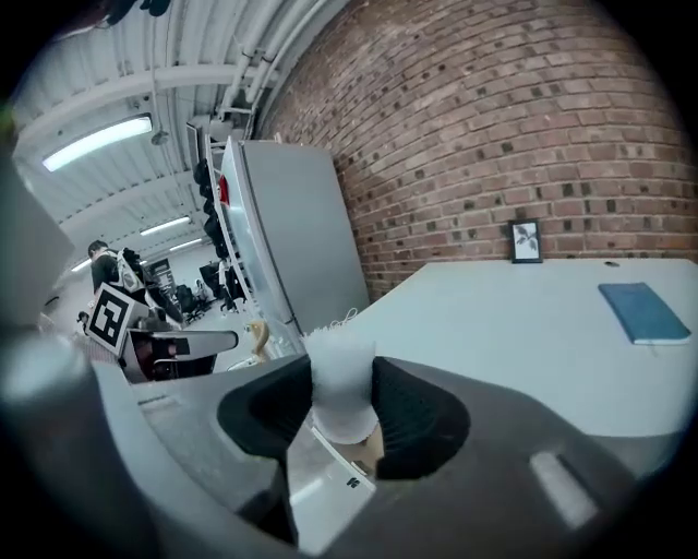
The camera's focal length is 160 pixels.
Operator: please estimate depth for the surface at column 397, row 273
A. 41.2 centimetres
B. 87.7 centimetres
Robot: B.
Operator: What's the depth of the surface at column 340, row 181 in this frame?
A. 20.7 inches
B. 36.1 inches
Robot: B.
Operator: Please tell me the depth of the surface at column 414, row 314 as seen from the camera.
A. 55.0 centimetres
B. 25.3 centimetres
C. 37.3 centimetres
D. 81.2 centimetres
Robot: C.
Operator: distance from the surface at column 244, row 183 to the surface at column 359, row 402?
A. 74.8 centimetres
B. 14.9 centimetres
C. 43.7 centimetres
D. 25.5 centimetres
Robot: A.
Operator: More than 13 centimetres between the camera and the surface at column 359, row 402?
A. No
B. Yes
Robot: A.
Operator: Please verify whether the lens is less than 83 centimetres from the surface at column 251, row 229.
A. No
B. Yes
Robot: B.
